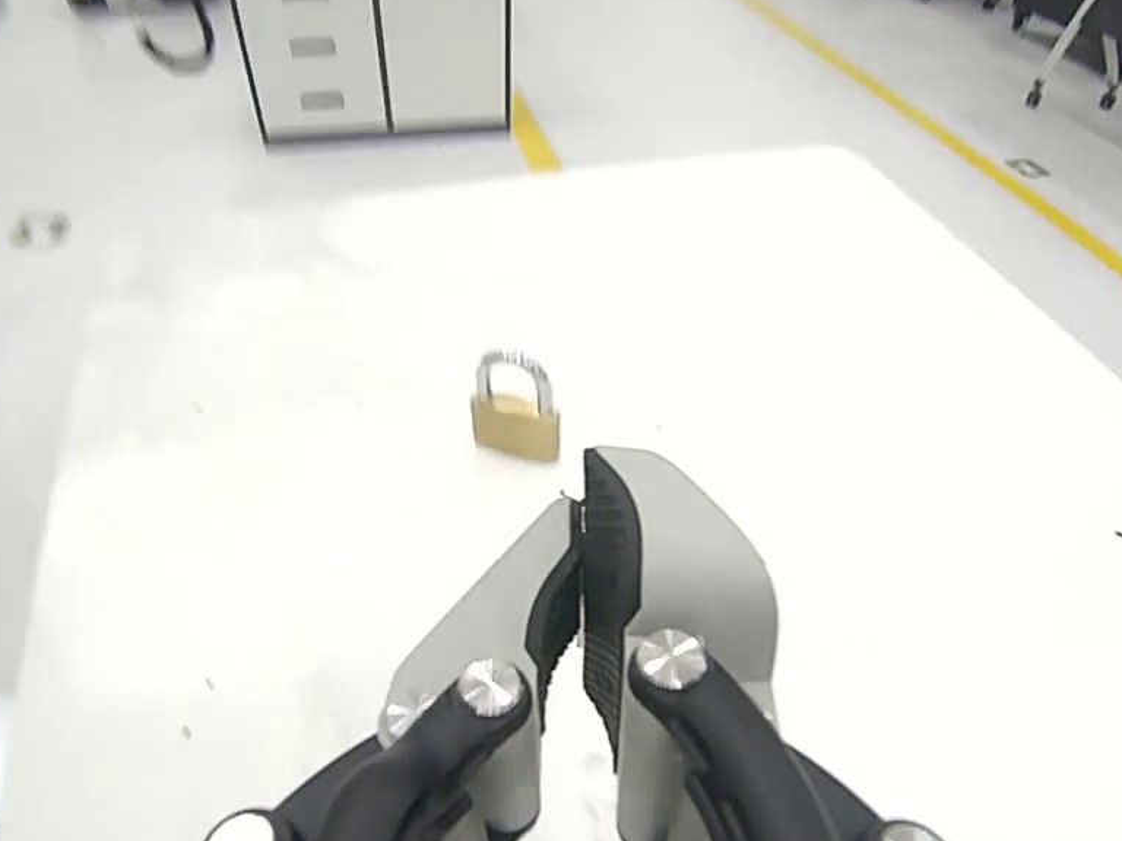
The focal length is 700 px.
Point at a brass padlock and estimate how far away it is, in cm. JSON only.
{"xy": [516, 425], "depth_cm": 34.1}
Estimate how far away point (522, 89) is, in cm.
266.0
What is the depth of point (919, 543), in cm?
32.3
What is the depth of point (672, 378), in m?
0.399
